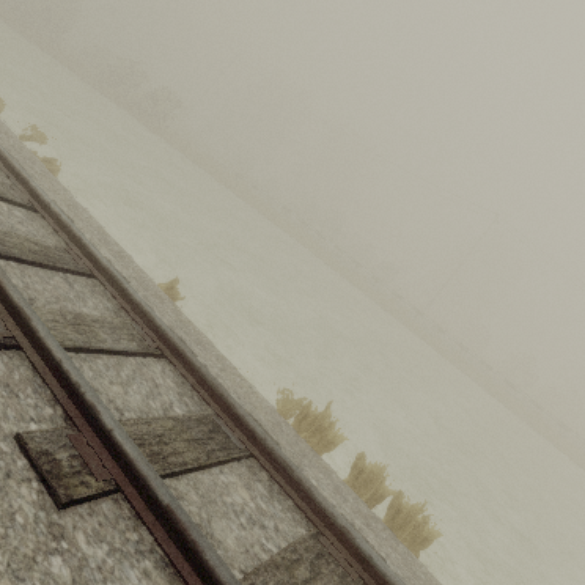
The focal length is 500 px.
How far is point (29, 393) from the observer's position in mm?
3672

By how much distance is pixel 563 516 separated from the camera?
1622 centimetres

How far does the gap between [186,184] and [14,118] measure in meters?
11.0

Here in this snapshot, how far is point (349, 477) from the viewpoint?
20.3ft

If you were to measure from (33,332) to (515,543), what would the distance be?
38.1 ft

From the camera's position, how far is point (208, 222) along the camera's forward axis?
859 inches

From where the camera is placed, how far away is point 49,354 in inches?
152

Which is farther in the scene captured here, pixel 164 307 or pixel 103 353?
pixel 164 307

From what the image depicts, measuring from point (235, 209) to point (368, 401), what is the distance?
63.6 ft

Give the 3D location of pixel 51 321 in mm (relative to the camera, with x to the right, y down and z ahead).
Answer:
(-2020, 232, 4532)

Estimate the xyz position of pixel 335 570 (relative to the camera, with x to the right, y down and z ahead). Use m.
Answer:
(0.35, 2.11, 3.95)

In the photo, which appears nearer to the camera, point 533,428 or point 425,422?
point 425,422

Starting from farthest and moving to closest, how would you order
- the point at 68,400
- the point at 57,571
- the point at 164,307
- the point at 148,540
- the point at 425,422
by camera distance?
the point at 425,422
the point at 164,307
the point at 68,400
the point at 148,540
the point at 57,571

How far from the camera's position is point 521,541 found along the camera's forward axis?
11781 millimetres

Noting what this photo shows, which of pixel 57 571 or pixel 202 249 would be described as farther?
pixel 202 249

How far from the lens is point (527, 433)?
27.6m

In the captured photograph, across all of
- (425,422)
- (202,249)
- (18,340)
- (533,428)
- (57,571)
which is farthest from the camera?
(533,428)

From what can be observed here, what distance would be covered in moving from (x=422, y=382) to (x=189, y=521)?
19043 mm

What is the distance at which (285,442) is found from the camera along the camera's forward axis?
18.2 ft

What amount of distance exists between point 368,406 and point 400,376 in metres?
6.25
